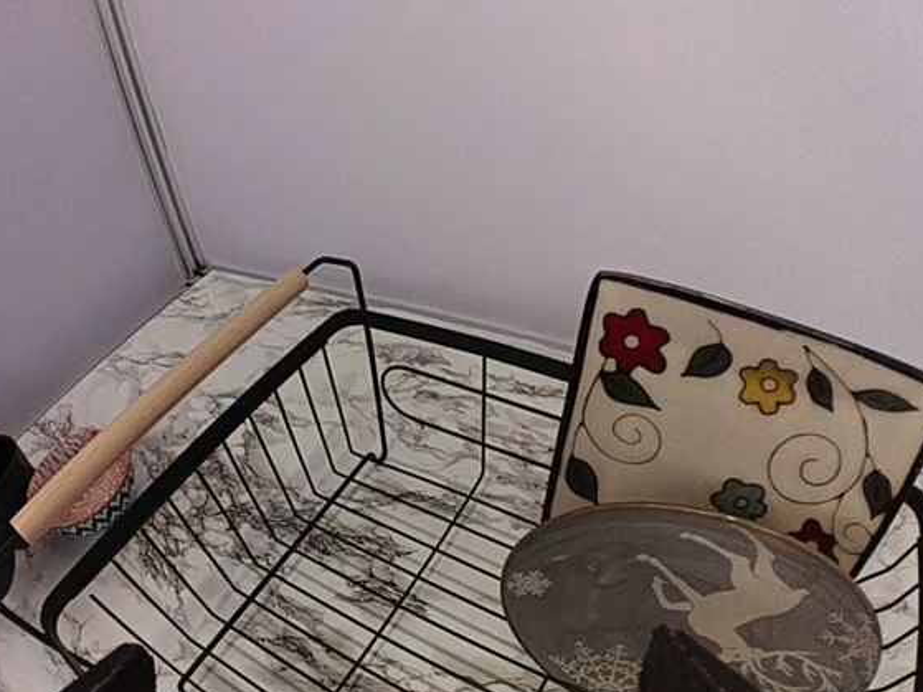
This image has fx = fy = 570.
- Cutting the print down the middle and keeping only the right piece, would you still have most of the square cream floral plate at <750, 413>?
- Yes
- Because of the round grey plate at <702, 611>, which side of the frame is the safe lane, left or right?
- Left
